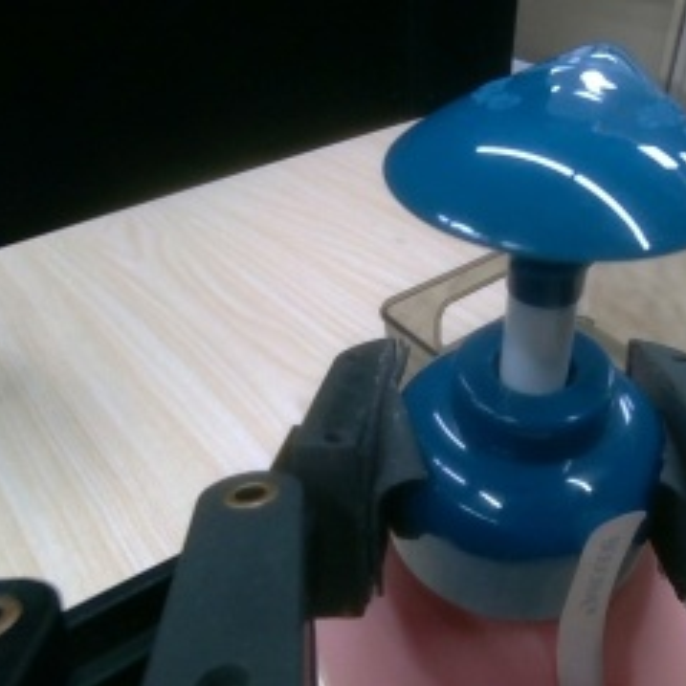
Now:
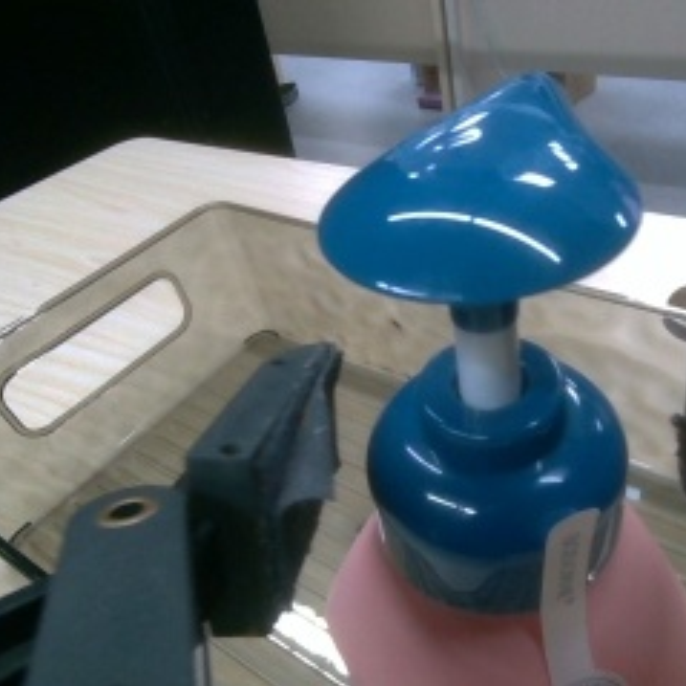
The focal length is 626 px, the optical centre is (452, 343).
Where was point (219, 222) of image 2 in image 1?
hidden
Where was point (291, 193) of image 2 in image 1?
hidden
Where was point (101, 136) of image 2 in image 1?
[349, 97]
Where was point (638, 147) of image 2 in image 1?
out of view
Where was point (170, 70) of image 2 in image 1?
[419, 52]
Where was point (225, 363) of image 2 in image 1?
hidden
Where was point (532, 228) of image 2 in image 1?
moved
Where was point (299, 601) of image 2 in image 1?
hidden
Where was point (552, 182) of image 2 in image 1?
moved
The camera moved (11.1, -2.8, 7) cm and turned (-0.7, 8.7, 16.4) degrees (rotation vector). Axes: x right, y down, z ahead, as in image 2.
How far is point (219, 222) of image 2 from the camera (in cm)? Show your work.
Same point in image 1: hidden, so can't triangulate
Depth ≈ 28.8 cm
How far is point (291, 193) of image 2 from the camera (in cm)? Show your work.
Same point in image 1: hidden, so can't triangulate
Depth ≈ 46.1 cm
